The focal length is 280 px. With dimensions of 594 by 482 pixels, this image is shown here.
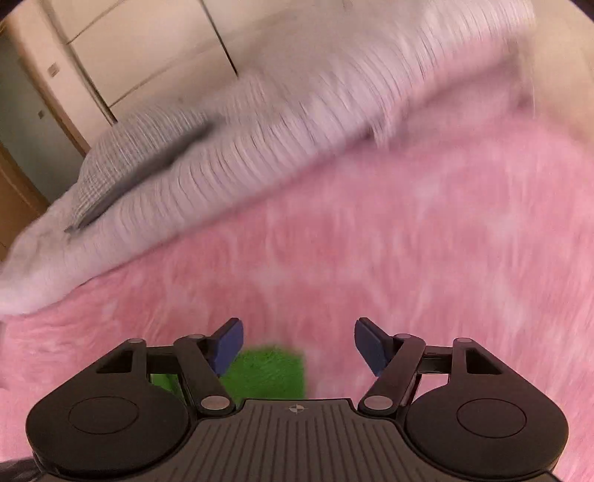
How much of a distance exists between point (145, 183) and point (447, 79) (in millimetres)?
480

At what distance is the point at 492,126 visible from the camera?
308mm

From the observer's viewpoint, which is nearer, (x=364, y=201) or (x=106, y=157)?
(x=364, y=201)

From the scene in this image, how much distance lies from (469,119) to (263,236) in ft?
1.155

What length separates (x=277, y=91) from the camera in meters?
0.364

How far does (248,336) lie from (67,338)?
0.462m

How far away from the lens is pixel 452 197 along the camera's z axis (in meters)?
0.294

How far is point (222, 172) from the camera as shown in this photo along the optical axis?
36.0 centimetres

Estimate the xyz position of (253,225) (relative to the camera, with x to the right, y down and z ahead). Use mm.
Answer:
(-62, -48, 389)

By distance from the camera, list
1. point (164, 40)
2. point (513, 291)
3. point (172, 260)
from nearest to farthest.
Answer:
point (513, 291), point (172, 260), point (164, 40)

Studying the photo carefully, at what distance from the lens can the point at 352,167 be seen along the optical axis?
38.3 cm

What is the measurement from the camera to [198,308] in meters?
0.341

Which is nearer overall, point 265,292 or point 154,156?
point 265,292

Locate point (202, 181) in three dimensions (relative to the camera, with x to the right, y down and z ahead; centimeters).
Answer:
(-13.6, -11.1, 37.0)

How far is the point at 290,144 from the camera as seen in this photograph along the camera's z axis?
0.327 metres

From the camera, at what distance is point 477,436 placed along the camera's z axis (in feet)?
0.132

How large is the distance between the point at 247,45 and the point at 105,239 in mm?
1272
